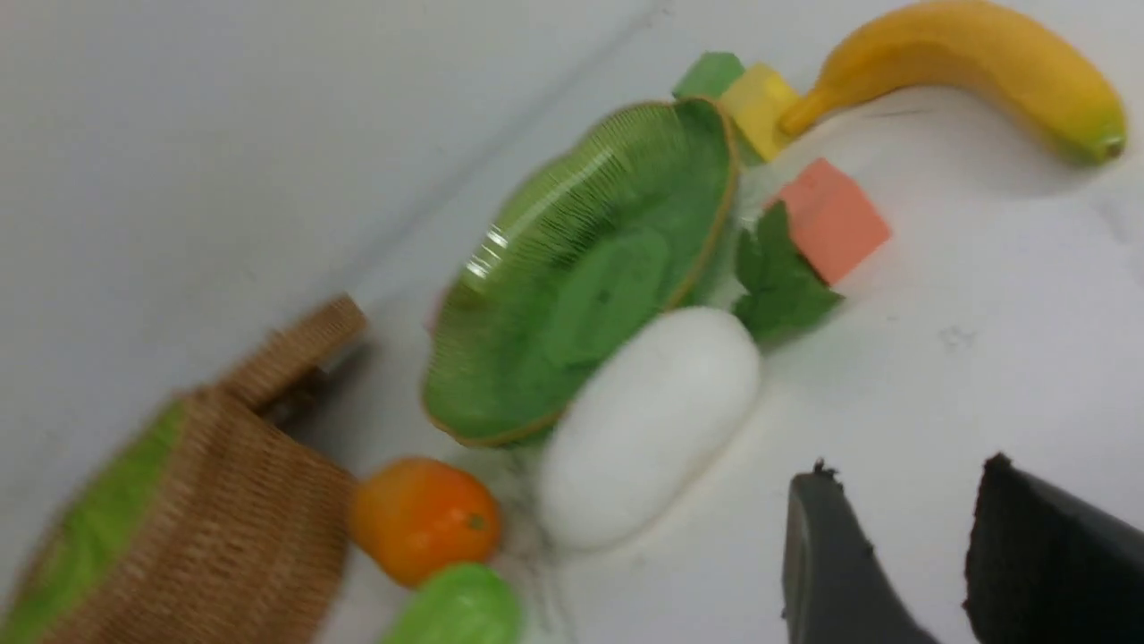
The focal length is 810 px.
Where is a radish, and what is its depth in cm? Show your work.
Position in the image: (648, 425)
Edges: (546, 536), (740, 323)
Size in the image = √((740 − 546)² + (536 − 323)²) = 288 px
True size ≈ 13.2 cm
Depth = focal length × true size ÷ size in the image = 810 × 13.2 ÷ 288 = 37.1 cm
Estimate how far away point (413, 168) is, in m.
0.83
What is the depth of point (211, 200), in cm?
83.9
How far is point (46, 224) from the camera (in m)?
0.84
